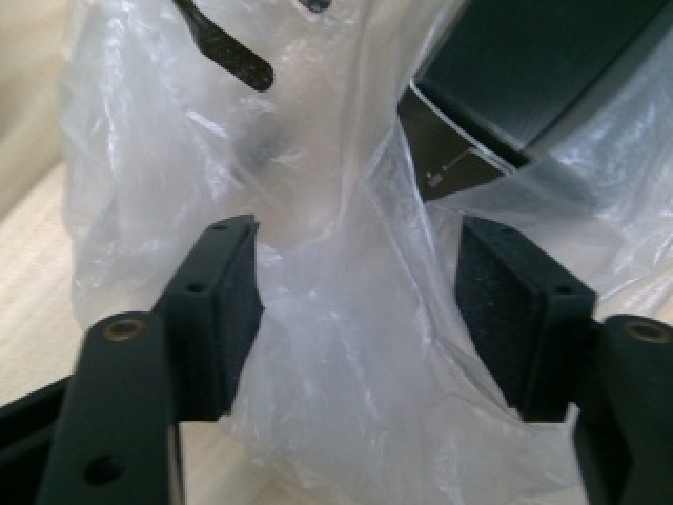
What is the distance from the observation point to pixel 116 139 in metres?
0.121

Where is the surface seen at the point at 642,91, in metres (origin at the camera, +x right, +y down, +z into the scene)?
(0.095, -0.050, 0.143)

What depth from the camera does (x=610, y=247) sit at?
13.7 centimetres

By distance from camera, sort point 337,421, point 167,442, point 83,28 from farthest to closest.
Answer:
point 83,28 → point 337,421 → point 167,442

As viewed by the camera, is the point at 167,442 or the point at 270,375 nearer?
the point at 167,442

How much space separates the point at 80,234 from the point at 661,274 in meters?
0.174

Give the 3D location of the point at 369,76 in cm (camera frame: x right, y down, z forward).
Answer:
(0.9, -4.8, 12.5)

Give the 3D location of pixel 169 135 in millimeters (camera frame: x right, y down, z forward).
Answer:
(-45, -32, 122)

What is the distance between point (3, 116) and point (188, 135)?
6.2cm

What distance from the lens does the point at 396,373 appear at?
121mm

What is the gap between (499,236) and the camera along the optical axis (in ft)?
0.306

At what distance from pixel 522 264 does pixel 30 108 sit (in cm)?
14.4

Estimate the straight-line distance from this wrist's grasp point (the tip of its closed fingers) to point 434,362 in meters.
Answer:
0.031

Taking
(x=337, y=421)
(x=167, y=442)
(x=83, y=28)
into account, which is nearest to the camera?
(x=167, y=442)

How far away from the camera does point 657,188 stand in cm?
14.1

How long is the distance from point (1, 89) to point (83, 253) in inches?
2.24

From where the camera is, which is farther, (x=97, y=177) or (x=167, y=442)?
(x=97, y=177)

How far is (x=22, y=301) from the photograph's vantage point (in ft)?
0.424

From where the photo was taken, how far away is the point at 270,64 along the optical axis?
12.8cm

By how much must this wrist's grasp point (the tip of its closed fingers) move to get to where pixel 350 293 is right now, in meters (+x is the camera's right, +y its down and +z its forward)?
(-0.004, 0.005, 0.015)

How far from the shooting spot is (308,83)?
0.416 feet

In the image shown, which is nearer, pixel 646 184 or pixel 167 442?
pixel 167 442

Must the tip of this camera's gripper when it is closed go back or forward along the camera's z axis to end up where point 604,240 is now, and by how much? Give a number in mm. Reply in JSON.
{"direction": "forward", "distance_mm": 25}

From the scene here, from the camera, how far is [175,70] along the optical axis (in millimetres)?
123

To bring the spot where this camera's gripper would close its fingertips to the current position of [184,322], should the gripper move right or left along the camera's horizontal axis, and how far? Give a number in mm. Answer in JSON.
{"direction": "left", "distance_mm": 32}

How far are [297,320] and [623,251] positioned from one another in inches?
3.89

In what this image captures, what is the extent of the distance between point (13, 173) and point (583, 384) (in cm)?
15.5
